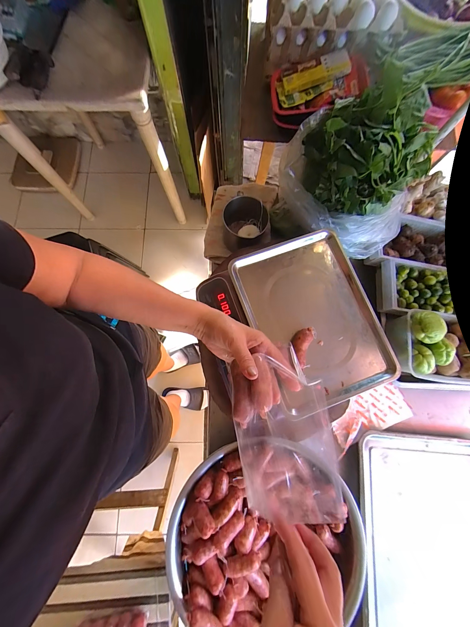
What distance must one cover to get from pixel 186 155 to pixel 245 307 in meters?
1.09

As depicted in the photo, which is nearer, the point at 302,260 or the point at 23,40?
the point at 302,260

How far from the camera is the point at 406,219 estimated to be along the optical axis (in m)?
0.62

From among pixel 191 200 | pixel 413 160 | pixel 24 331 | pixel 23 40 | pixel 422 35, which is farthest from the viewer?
pixel 191 200

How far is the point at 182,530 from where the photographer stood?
457 millimetres

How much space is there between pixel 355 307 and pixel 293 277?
13.8cm

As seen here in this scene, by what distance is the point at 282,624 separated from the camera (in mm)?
192

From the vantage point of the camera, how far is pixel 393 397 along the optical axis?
24.72 inches

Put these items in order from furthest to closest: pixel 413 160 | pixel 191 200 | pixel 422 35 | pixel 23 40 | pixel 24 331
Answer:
1. pixel 191 200
2. pixel 23 40
3. pixel 422 35
4. pixel 413 160
5. pixel 24 331

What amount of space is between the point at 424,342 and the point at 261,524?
522 mm

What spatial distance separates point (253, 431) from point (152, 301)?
0.34m

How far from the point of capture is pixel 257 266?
0.49 metres

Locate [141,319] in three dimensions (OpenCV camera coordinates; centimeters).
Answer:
(-14.1, 0.9, 36.4)

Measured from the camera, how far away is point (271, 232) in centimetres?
69.5

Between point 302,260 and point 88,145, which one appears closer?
point 302,260

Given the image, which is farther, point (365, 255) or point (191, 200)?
point (191, 200)

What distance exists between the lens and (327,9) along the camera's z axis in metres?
0.52

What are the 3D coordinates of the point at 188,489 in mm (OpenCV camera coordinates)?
(-93, 353, 481)

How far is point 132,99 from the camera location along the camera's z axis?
760 millimetres

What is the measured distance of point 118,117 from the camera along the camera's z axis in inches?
53.34

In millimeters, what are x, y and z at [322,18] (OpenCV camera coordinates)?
(196, -664, 541)

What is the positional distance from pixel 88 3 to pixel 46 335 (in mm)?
1331

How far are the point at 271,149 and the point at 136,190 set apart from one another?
995mm
